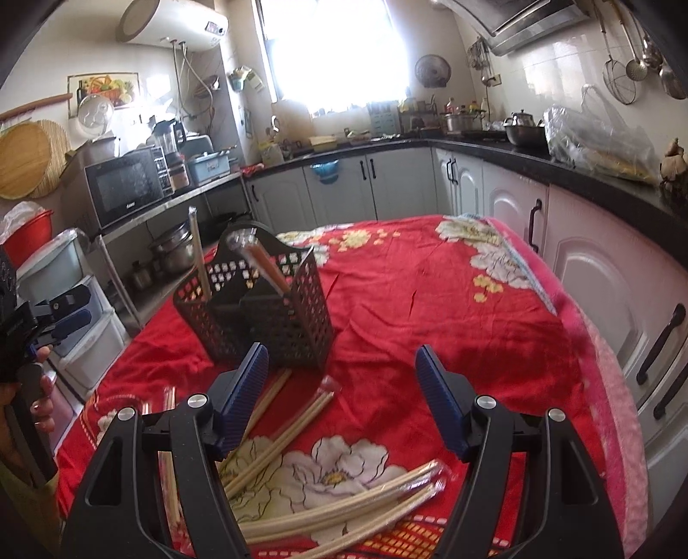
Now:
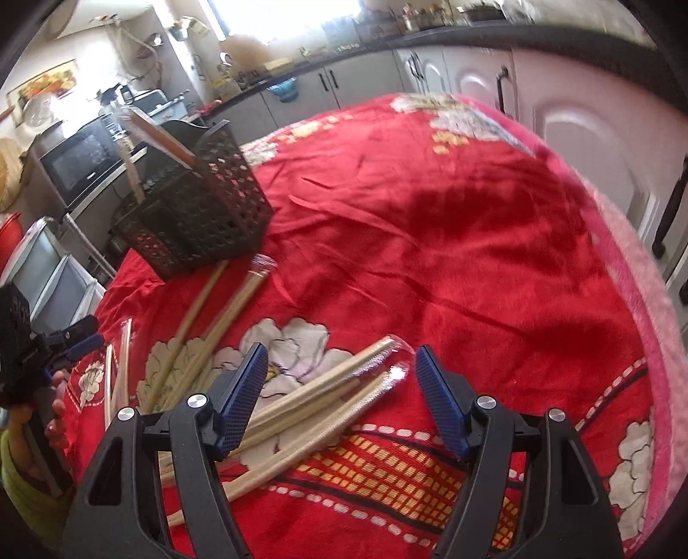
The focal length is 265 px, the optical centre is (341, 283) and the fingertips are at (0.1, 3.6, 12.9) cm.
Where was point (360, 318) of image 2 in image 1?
[413, 445]
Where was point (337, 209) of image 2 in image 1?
[398, 353]
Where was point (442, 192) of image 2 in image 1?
[481, 350]
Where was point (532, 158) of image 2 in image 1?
[552, 313]
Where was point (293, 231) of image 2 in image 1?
[358, 363]
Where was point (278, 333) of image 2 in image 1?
[347, 448]
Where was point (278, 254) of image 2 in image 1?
[344, 380]
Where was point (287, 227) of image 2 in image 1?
[352, 356]
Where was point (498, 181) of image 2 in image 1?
[523, 342]
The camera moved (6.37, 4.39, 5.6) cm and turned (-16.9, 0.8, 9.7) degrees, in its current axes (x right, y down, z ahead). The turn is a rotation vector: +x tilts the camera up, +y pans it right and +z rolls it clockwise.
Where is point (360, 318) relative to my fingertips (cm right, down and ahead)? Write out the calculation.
Match in image 1: (413, 445)
Lens distortion: too large to triangulate
Depth ~ 16.1 cm
Right of the camera = (x - centre x) * depth / focal length = (360 - 341) * 16.1 / 265 = 1.2 cm
Down from the camera = (y - centre y) * depth / focal length = (318 - 283) * 16.1 / 265 = 2.1 cm
From the fingertips = (right, down, depth) - fingertips = (1.2, 2.1, 16.1) - (0.1, 3.6, 12.9) = (1.1, -1.5, 3.2) cm
If I closed now, would that point be between the fingertips? no
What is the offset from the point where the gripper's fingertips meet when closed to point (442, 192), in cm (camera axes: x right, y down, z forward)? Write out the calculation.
Match in image 1: (481, 350)
Lens distortion: too large to triangulate
Depth ~ 19.0 cm
Right of the camera ~ 8.0 cm
Down from the camera ~ -7.2 cm
From the fingertips = (right, down, depth) - fingertips = (8.0, -7.2, 19.0) - (0.1, 3.6, 12.9) = (7.9, -10.8, 6.1) cm
If I closed now, would that point be between the fingertips? no
